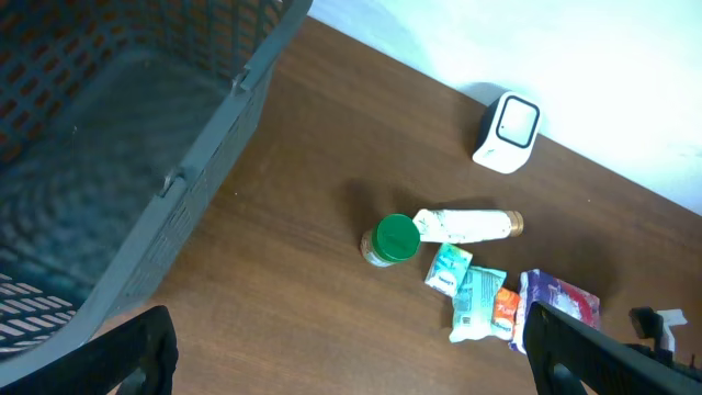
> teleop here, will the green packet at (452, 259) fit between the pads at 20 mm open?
no
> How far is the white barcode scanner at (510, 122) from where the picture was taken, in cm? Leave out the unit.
64
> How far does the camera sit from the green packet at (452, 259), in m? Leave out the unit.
0.58
